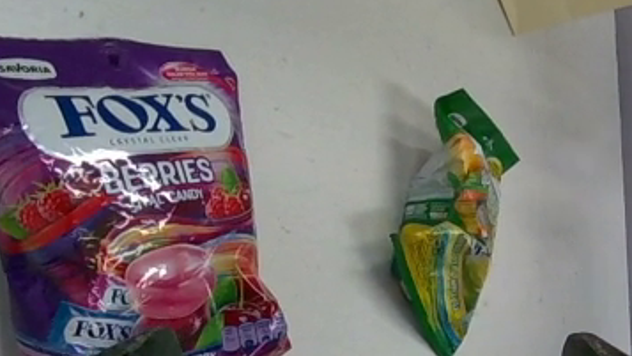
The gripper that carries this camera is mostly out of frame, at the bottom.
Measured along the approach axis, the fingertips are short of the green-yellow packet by 20.5 centimeters.
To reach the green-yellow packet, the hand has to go right.
